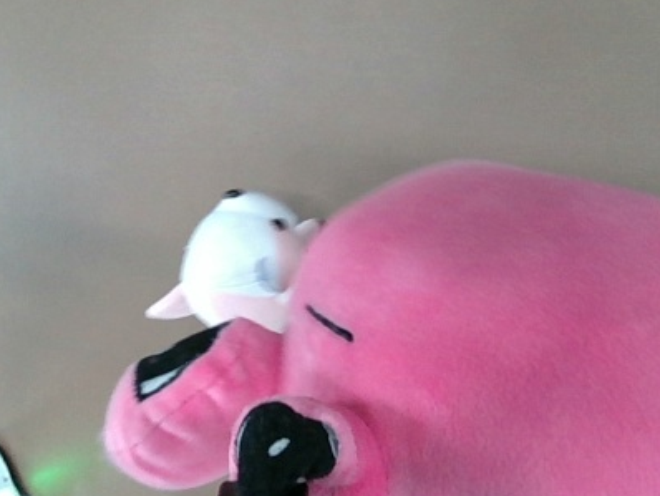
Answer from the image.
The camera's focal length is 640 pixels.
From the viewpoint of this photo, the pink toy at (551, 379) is 6.7 in away.
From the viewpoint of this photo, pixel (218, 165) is 26.7 in away.
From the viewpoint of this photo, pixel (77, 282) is 33.4 in away.
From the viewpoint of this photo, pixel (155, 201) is 29.1 in away.
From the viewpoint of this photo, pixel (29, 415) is 38.4 in away.
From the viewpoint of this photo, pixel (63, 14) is 31.0 in away.
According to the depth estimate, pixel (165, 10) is 27.2 in from the camera.
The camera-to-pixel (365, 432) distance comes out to 6.7 in.
